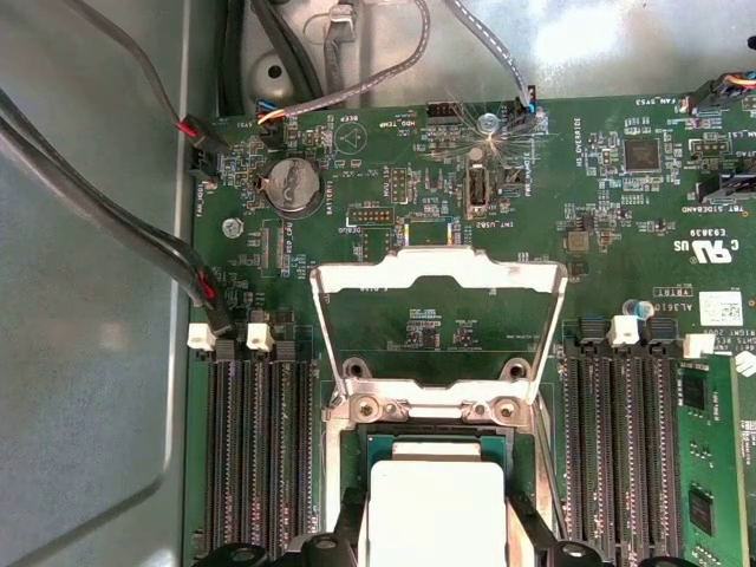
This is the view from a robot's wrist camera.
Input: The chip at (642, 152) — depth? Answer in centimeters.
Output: ~16.1 centimeters
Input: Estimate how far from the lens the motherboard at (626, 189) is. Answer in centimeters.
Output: ~16.0 centimeters
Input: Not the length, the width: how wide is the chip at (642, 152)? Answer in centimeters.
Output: ~1.1 centimeters
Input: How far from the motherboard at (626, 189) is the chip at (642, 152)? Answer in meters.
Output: ~0.014 meters
